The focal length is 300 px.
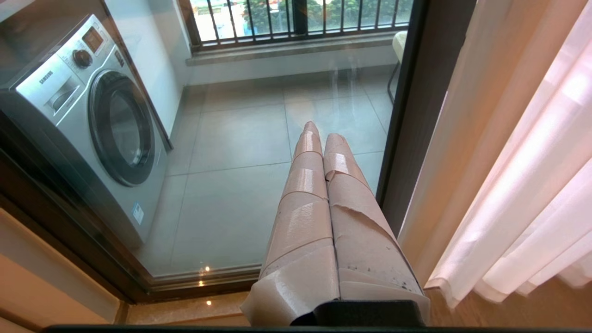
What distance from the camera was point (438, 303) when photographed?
112.5cm

